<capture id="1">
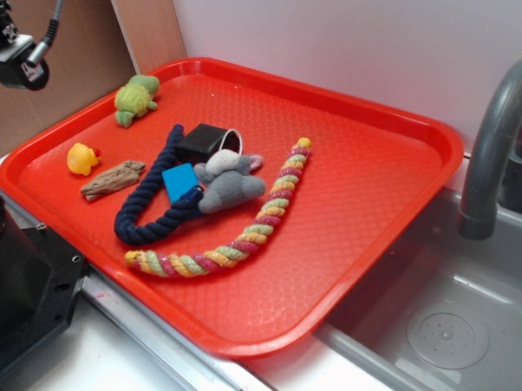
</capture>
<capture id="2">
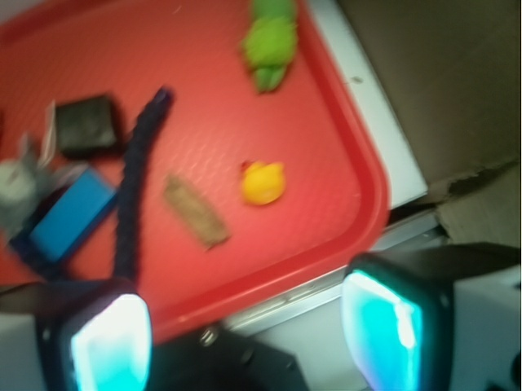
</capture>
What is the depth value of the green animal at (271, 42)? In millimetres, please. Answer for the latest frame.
Approx. 216 mm
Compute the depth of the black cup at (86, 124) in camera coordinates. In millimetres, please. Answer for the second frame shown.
Approx. 195 mm
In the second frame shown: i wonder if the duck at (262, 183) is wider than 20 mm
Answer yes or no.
Yes
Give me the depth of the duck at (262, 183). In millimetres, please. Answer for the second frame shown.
Approx. 210 mm
